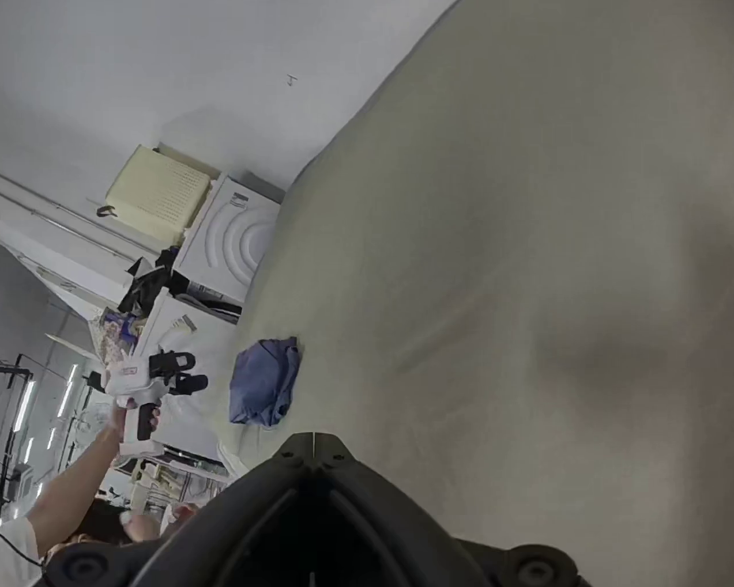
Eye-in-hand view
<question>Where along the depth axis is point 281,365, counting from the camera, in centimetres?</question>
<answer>About 51.4 cm</answer>
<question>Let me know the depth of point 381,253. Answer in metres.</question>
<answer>About 0.443 m</answer>
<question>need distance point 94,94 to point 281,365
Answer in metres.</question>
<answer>About 1.764 m</answer>
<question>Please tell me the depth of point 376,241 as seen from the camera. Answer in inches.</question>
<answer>About 18.7 in</answer>
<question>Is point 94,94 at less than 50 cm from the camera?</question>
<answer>No</answer>
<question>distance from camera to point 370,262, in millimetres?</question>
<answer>About 463 mm</answer>
